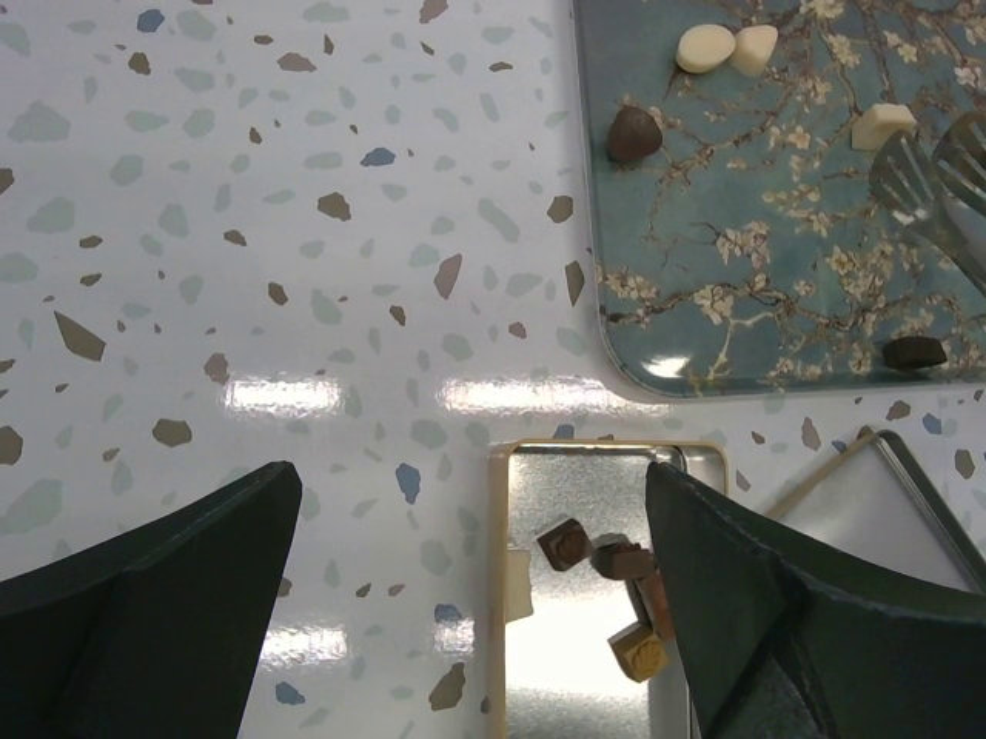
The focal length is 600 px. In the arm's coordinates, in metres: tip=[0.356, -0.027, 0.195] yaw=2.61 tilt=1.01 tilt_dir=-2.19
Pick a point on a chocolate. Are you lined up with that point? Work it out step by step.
Chocolate: pixel (635, 137)
Where the gripper would land if lowered straight down: (434, 474)
Error right in the image ≈ 0.109 m
Error up in the image ≈ 0.190 m
Image right, in the arm's axes = (cos(yaw), sin(yaw)) = (cos(2.61), sin(2.61)) = (-0.862, 0.507)
Image up, in the arm's axes = (-sin(yaw), cos(yaw)) = (-0.507, -0.862)
Move = error right * image right + error up * image up = 0.109 * (-0.862, 0.507) + 0.190 * (-0.507, -0.862) = (-0.190, -0.109) m
Goal = tip + move = (0.356, -0.027) + (-0.190, -0.109) = (0.166, -0.136) m
Length of the move = sqrt((-0.190)^2 + (-0.109)^2) = 0.219 m
Lined up (within 0.02 m)? 0.219 >= 0.02, so no
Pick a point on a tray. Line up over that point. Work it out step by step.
Tray: pixel (755, 276)
Where the gripper would land if lowered straight down: (434, 474)
Error right in the image ≈ 0.192 m
Error up in the image ≈ 0.120 m
Image right, in the arm's axes = (cos(yaw), sin(yaw)) = (cos(2.61), sin(2.61)) = (-0.862, 0.507)
Image up, in the arm's axes = (-sin(yaw), cos(yaw)) = (-0.507, -0.862)
Move = error right * image right + error up * image up = 0.192 * (-0.862, 0.507) + 0.120 * (-0.507, -0.862) = (-0.226, -0.006) m
Goal = tip + move = (0.356, -0.027) + (-0.226, -0.006) = (0.130, -0.033) m
Length of the move = sqrt((-0.226)^2 + (-0.006)^2) = 0.226 m
Lined up before moving (within 0.02 m)? 0.226 >= 0.02, so no
